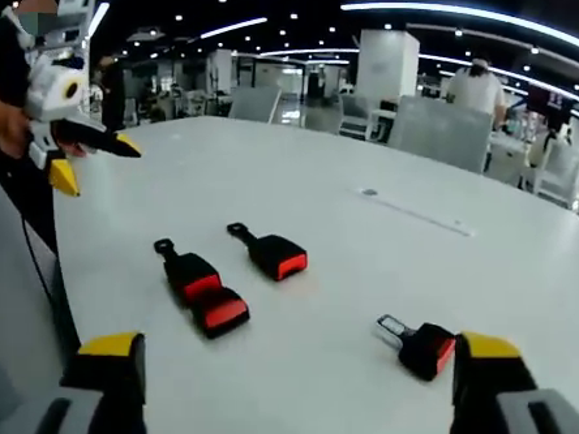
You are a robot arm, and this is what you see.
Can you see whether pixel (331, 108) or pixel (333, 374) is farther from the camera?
Pixel (331, 108), by depth.
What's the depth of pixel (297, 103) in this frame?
I'd say 601.0cm.
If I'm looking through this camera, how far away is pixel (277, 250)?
Roughly 34.1cm.
